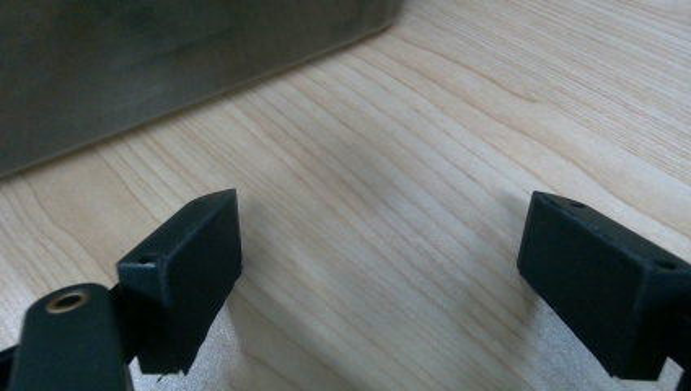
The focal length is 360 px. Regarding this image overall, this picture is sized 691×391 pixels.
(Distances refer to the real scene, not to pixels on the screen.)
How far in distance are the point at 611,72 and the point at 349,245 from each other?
0.403 ft

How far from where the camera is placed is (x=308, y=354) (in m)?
0.090

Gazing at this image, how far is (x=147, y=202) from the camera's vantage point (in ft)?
0.361

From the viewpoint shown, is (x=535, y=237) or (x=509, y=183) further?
(x=509, y=183)

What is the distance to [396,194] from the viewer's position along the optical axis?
0.364 feet

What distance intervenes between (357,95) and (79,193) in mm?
98

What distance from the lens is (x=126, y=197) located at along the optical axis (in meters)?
0.111

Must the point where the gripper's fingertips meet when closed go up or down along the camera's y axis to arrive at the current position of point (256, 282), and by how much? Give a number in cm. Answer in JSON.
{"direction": "down", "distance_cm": 1.8}

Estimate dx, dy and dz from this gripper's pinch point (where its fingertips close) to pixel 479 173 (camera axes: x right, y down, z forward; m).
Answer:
(0.035, -0.014, 0.002)

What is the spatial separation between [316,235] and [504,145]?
2.75 inches

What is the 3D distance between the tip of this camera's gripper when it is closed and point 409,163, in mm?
21

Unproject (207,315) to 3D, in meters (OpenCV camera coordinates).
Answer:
(-0.028, 0.025, 0.073)

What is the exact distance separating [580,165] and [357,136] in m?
0.074

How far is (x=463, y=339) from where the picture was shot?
0.091 meters

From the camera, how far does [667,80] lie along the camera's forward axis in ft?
0.436

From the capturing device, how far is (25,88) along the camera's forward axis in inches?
3.82

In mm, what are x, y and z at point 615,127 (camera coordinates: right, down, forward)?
(94, -23, 123)

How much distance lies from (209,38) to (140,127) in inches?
1.58

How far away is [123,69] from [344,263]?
0.089 meters

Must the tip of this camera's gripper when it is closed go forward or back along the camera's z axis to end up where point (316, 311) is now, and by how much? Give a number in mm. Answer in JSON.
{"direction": "back", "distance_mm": 18}

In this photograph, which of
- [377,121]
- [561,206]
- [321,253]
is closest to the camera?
[561,206]

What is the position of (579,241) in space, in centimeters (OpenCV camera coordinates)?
(4.7, 0.9, 7.0)

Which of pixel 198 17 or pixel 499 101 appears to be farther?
pixel 499 101

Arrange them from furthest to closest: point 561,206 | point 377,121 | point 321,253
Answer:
point 377,121 > point 321,253 > point 561,206

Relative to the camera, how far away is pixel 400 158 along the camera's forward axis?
0.385 feet

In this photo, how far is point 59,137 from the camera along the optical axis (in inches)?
4.40
